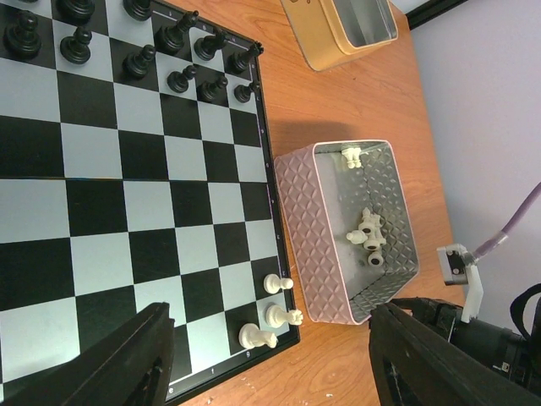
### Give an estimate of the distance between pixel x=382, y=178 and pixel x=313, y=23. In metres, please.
0.205 m

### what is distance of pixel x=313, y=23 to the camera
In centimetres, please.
37.6 cm

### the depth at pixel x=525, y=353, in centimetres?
28.0 cm

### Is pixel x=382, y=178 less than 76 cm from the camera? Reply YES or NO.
YES

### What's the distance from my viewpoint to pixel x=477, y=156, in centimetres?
68.5 cm

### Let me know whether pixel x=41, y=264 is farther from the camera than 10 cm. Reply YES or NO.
YES

